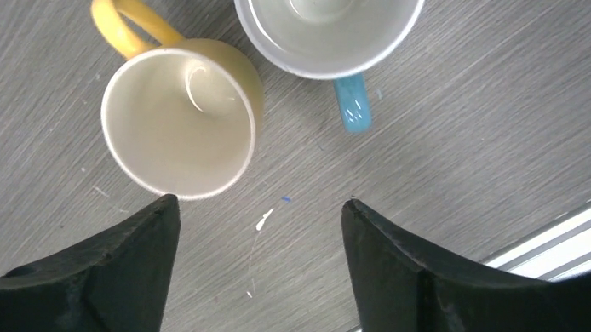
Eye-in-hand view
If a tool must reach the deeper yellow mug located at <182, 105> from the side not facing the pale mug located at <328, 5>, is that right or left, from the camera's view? Left
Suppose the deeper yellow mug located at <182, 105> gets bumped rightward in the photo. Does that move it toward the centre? Yes
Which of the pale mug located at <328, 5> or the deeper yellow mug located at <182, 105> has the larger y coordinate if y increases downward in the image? The deeper yellow mug
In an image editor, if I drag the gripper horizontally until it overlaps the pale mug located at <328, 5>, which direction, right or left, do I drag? Right
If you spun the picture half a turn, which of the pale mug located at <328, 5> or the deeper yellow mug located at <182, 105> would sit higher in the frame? The deeper yellow mug
